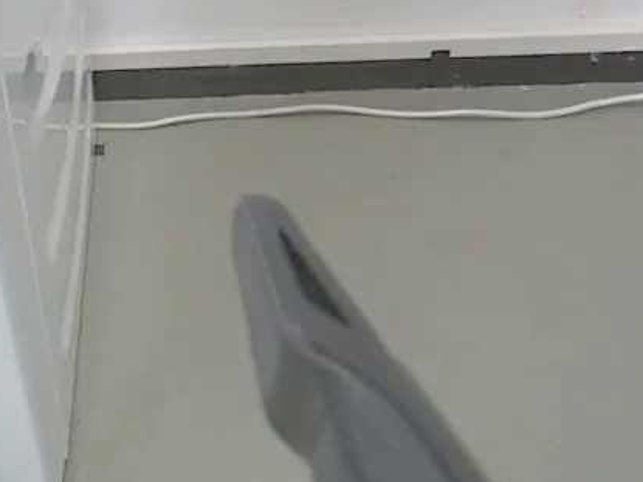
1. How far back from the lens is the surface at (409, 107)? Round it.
Looks like 91 centimeters.
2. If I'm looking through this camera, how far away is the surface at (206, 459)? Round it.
Close to 59 centimeters.
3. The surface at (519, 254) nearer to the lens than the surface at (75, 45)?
no
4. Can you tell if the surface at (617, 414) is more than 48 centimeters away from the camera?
yes
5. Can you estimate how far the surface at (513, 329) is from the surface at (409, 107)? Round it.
Best guess: 29 centimeters.
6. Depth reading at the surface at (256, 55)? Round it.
I'd say 86 centimeters.
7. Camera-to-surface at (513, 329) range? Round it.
The surface at (513, 329) sits about 72 centimeters away.
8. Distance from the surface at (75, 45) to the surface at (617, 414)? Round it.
Just about 51 centimeters.
